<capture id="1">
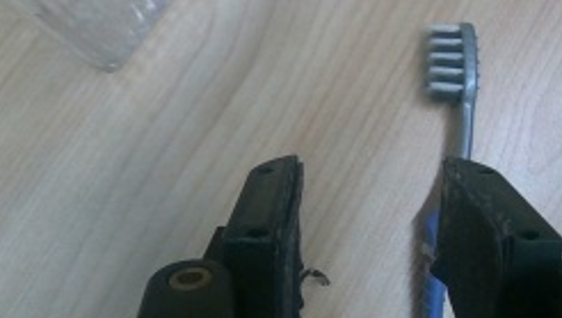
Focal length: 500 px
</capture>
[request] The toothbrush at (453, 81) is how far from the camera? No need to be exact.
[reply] About 167 mm.
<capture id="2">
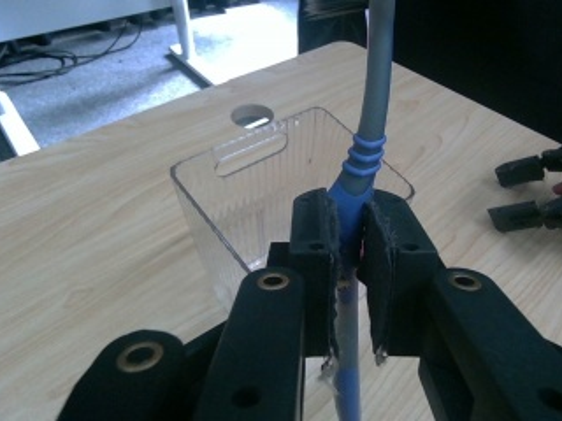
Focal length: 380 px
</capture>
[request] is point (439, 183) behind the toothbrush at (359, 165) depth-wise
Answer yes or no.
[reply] Yes.
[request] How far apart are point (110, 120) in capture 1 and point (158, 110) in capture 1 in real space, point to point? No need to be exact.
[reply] About 17 mm.
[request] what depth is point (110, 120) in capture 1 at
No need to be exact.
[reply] About 177 mm.
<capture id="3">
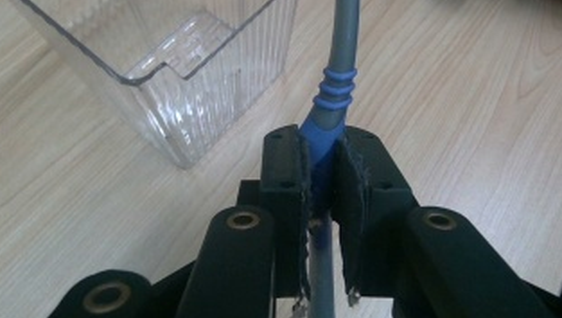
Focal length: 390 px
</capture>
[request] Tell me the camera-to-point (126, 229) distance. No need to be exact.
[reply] About 218 mm.
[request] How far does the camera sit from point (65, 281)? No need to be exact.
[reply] About 206 mm.
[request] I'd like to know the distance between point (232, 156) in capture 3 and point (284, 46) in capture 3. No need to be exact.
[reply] About 74 mm.
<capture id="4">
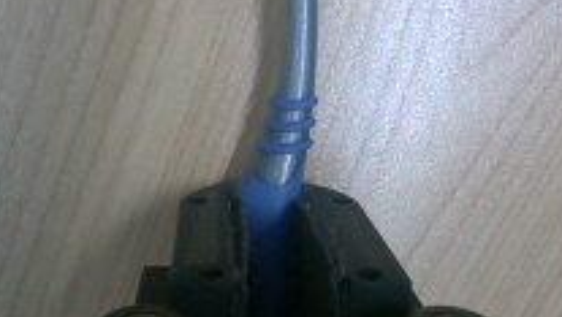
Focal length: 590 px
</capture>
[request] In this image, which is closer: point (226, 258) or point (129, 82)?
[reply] Point (226, 258).
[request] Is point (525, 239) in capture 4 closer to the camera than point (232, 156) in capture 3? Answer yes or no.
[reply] Yes.
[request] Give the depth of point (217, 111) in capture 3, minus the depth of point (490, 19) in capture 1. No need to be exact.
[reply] 31 mm.
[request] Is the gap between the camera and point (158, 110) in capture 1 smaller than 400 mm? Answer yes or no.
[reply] Yes.
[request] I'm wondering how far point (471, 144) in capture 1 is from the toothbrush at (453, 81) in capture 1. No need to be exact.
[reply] About 23 mm.
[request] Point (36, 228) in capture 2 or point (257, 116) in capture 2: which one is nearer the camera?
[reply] Point (36, 228) in capture 2.
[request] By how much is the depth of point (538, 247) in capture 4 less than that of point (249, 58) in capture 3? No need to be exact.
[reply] 83 mm.
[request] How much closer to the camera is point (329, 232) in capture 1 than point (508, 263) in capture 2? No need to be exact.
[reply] 135 mm.
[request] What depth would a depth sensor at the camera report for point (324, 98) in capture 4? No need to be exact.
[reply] About 104 mm.
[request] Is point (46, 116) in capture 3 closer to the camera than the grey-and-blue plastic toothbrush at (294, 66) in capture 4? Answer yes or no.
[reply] No.
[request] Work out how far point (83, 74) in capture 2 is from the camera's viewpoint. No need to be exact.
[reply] About 1609 mm.
